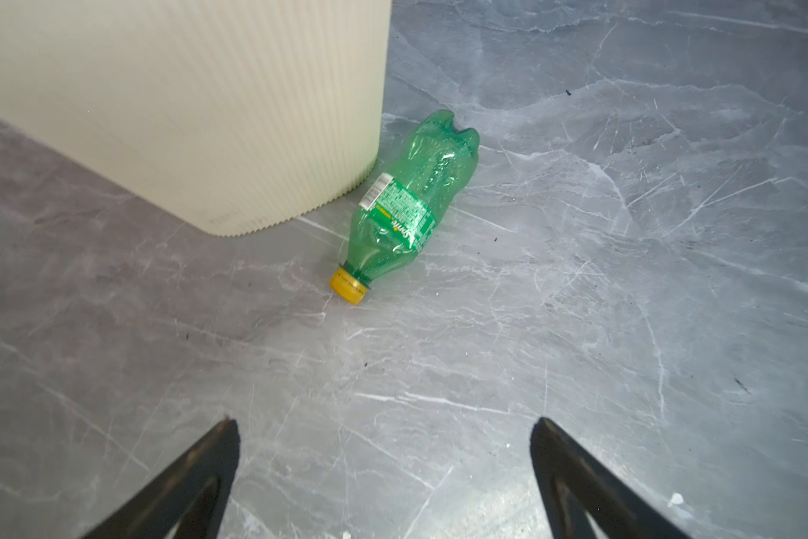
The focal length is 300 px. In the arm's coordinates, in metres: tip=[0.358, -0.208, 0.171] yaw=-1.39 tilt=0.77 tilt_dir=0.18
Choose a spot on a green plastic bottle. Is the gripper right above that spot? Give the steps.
Green plastic bottle: at (404, 205)
Where the gripper would land: (382, 395)
Offset right in the picture ~ 0.016 m
Offset up in the picture ~ 0.126 m
Picture right, in the arm's axes = (cos(yaw), sin(yaw)) = (cos(-1.39), sin(-1.39)) = (0.180, -0.984)
Picture up, in the arm's axes = (-sin(yaw), cos(yaw)) = (0.984, 0.180)
Move = offset right * picture right + offset up * picture up = 0.016 * (0.180, -0.984) + 0.126 * (0.984, 0.180) = (0.127, 0.007) m
New position = tip + move = (0.358, -0.208) + (0.127, 0.007) = (0.485, -0.201) m
Distance to move = sqrt(0.127**2 + 0.007**2) = 0.127 m
Lined up (within 0.02 m)? 0.127 >= 0.02, so no
